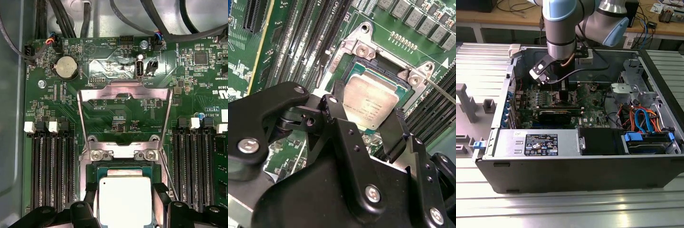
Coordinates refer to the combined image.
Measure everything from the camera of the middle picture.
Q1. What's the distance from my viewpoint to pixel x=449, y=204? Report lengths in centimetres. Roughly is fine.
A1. 9 cm

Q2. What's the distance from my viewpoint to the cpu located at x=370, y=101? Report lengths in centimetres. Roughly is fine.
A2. 14 cm

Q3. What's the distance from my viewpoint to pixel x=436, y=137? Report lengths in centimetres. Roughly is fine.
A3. 18 cm

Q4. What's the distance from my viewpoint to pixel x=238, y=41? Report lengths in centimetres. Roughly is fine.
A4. 14 cm

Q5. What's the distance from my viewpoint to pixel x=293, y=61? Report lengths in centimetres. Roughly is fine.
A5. 14 cm

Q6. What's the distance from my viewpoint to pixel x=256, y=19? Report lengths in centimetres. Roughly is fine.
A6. 12 cm

